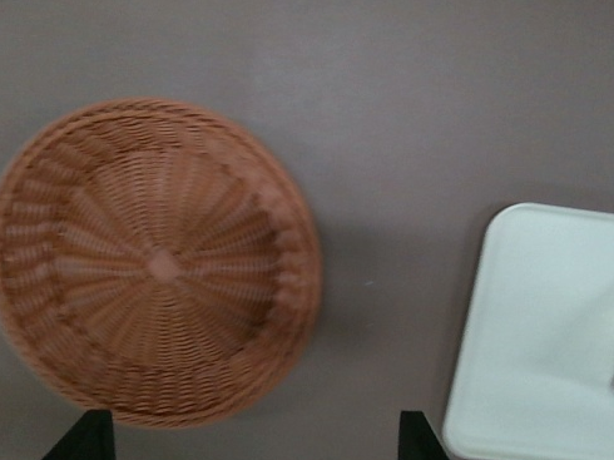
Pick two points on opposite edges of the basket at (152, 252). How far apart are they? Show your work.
True size ≈ 29.1 cm
Edges: (152, 99), (152, 426)
Size in pixels = 426 - 99 = 327 px
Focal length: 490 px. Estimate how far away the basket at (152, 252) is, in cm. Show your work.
Distance from the camera = focal length * true size / size in pixels = 490 * 29.1 / 327 = 43.6 cm
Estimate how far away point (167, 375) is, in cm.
48.4
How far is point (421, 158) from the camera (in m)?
0.449
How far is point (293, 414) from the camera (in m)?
0.508
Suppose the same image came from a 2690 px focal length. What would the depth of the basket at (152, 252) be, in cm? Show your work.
Distance from the camera = focal length * true size / size in pixels = 2690 * 29.1 / 327 = 239.4 cm
